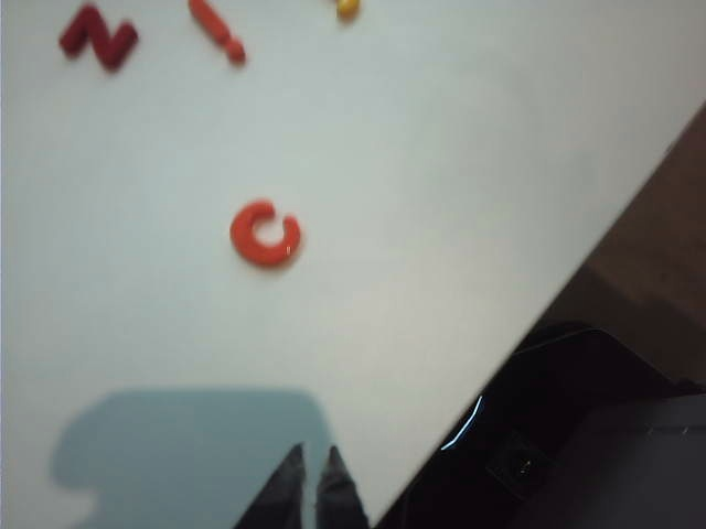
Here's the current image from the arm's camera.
What is the distance between the spot at pixel (x=303, y=18) and the dark red zigzag letter at pixel (x=99, y=38), measured point to point, in mm? Just the number. 77
What is the distance between the spot at pixel (x=166, y=414) and the spot at pixel (x=179, y=177), measured point to point, in mm? Just the number. 82
What is the distance between the spot at pixel (x=432, y=151) and the spot at pixel (x=276, y=358), measured point to point, in mm? Just the number. 95
What is the distance between the spot at pixel (x=259, y=144) and the spot at pixel (x=254, y=341), measured point to point, in mm? Just the number. 72
What's the z-distance of the spot at pixel (x=166, y=414) from the camera, in mm? Just the number. 163
Where along the depth axis is the dark red zigzag letter at pixel (x=99, y=38), counting from the camera, in mm? Just the number. 189
